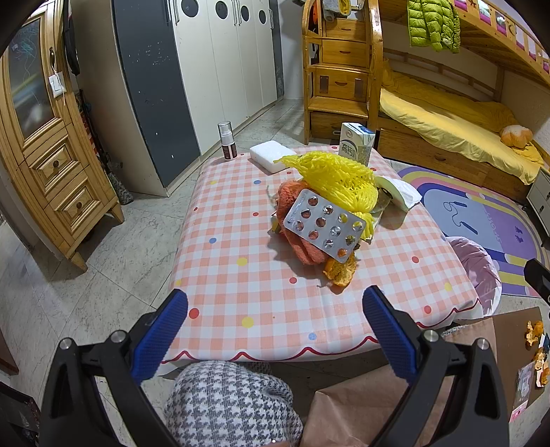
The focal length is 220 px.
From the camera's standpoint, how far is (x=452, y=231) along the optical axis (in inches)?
32.28

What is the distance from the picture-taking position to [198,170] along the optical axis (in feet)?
4.37

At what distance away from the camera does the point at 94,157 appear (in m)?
0.76

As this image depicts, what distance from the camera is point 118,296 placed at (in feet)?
2.35

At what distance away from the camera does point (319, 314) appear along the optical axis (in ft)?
0.77

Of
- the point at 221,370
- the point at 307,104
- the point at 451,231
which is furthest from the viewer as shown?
the point at 307,104

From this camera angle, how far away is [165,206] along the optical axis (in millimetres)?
1109

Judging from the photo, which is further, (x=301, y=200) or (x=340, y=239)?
(x=301, y=200)

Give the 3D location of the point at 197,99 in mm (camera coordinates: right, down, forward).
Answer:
(-490, -787, 1152)

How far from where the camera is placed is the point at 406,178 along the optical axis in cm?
113.1

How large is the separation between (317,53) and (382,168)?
1840mm

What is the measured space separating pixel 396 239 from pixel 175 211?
41.26 inches

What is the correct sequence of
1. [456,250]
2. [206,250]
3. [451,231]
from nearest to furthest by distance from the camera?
[206,250]
[456,250]
[451,231]

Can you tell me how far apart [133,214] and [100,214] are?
23.8 cm

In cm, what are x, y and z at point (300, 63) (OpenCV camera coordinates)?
(31.4, -200.0, 215.9)

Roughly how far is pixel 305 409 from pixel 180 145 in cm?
136.8

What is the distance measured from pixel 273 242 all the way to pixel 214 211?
0.13 meters

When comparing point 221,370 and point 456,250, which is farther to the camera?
point 456,250

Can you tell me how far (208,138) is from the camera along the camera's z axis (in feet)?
4.54

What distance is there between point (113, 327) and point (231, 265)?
751 millimetres

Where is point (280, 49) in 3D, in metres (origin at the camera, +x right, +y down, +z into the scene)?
(0.074, -2.143, 2.047)

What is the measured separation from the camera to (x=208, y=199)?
1.336 ft

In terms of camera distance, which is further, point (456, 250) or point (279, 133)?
point (279, 133)
